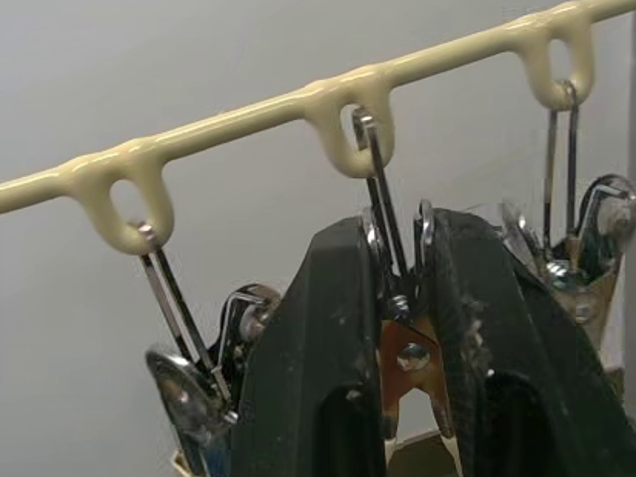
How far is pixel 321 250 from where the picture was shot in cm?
9.0

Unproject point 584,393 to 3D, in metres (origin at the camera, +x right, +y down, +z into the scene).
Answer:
(0.029, 0.017, 0.064)

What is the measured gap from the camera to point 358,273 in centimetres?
8.2

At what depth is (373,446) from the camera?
6.7cm

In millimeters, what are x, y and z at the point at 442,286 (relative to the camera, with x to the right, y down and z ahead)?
(17, 6, 81)

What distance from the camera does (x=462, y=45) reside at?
12.3cm

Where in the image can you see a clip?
(404,357)

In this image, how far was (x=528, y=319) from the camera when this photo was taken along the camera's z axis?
0.071 meters

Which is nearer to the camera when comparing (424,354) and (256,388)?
(256,388)

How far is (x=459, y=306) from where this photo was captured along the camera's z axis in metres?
0.073

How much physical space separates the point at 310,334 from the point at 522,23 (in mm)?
90

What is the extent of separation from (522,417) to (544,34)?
0.091m

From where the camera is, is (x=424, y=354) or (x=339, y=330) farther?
(x=424, y=354)

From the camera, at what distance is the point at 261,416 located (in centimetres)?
6.7

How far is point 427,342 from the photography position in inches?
4.11
